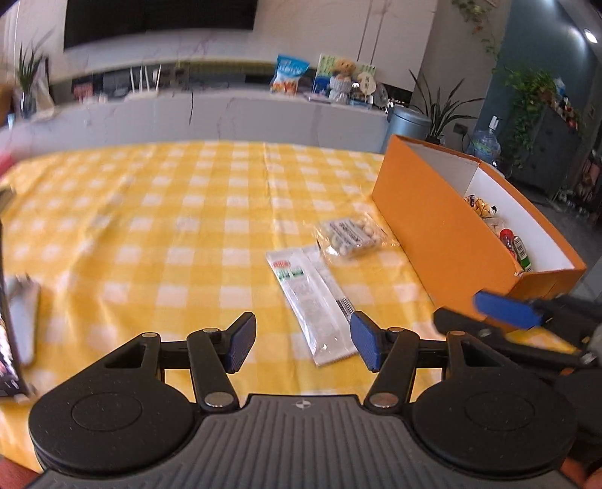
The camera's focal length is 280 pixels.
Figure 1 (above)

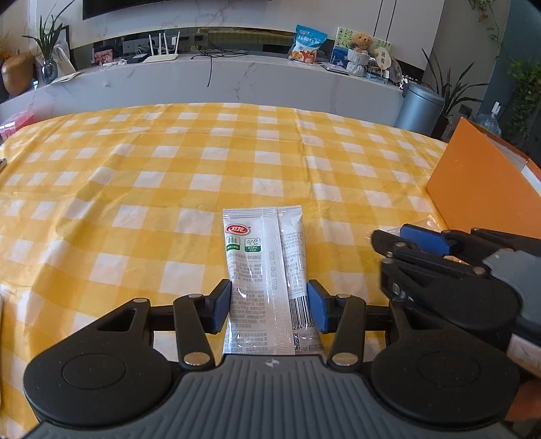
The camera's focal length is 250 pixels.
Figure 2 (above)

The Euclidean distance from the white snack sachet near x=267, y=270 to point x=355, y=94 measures 144.2 centimetres.
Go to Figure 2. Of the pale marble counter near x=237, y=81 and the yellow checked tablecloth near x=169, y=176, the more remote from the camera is the pale marble counter.
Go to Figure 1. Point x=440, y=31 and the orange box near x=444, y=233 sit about 200.8 centimetres from each other.
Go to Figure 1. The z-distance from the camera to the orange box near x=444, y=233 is 27.5 centimetres.
